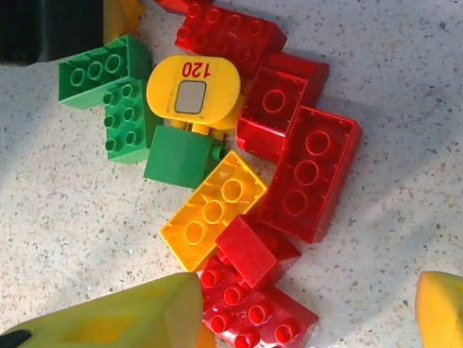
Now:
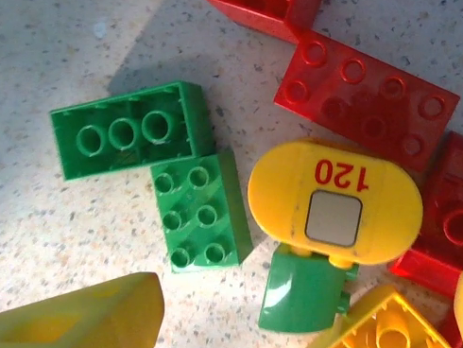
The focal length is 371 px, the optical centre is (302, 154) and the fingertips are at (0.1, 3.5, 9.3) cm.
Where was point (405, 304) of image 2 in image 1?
[238, 157]
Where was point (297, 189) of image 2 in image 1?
[172, 82]
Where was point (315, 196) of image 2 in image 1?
[181, 84]
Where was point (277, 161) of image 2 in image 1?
[163, 67]
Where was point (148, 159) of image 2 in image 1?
[105, 82]
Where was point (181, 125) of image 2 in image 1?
[125, 59]
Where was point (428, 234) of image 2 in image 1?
[254, 109]
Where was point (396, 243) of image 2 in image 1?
[223, 106]
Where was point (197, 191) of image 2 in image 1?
[126, 100]
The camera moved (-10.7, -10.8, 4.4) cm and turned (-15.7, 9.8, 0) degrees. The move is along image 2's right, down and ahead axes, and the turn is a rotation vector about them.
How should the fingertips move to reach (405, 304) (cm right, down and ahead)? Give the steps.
In image 1: (238, 157)
Lens distortion: small
Without the rotation = (238, 157) rotated by (15.7, -9.8, 0) degrees = (166, 50)
Parallax in y = 50 - 304 = -254 px
Pixels from centre = 50 - 154 = -104 px
Depth = (focal length * move down - pixels from centre * move ahead) / parallax = (371 * (-10.8) - (-104) * 4.4) / (-254) = (-4006.8 - (-457.6)) / (-254) = -3549.2 / (-254) = 14.0 cm
Right of the camera = (x - centre x) * depth / focal length = (405 - 302) * 14.0 / 371 = 3.9 cm
Down from the camera = (y - centre y) * depth / focal length = (304 - 154) * 14.0 / 371 = 5.7 cm
Offset = (right, down, depth) - fingertips = (3.9, 5.7, 14.0) - (0.1, 3.5, 9.3) = (3.8, 2.2, 4.7) cm
Between the fingers? no
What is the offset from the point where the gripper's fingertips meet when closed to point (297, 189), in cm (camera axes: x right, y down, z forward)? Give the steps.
In image 1: (172, 82)
Lens distortion: small
Without the rotation = (172, 82) rotated by (15.7, -9.8, 0) degrees = (76, -45)
Parallax in y = -45 - 189 = -234 px
Pixels from centre = -45 - 154 = -199 px
Depth = (focal length * move down - pixels from centre * move ahead) / parallax = (371 * (-10.8) - (-199) * 4.4) / (-234) = (-4006.8 - (-875.6)) / (-234) = -3131.2 / (-234) = 13.4 cm
Right of the camera = (x - centre x) * depth / focal length = (297 - 302) * 13.4 / 371 = -0.2 cm
Down from the camera = (y - centre y) * depth / focal length = (189 - 154) * 13.4 / 371 = 1.3 cm
Offset = (right, down, depth) - fingertips = (-0.2, 1.3, 13.4) - (0.1, 3.5, 9.3) = (-0.3, -2.2, 4.1) cm
Between the fingers? no
